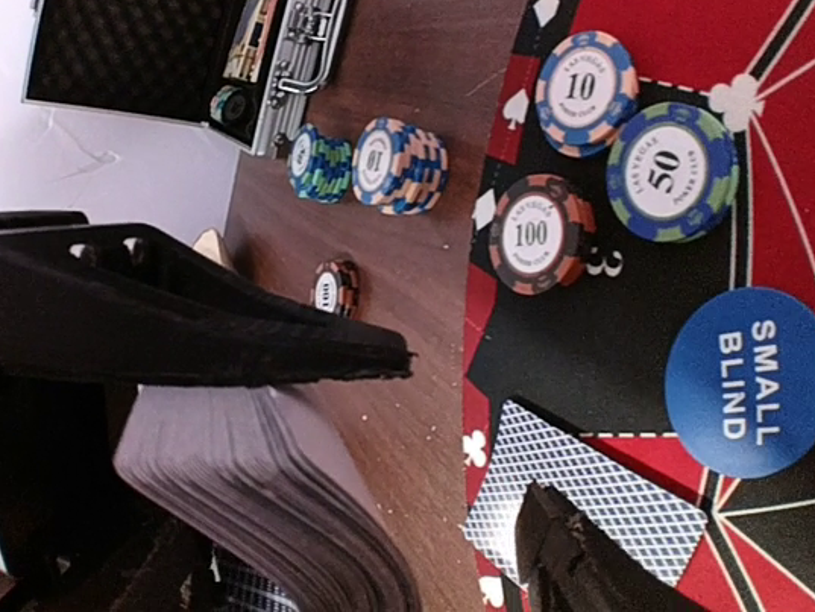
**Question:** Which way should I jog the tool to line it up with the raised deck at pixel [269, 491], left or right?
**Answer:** left

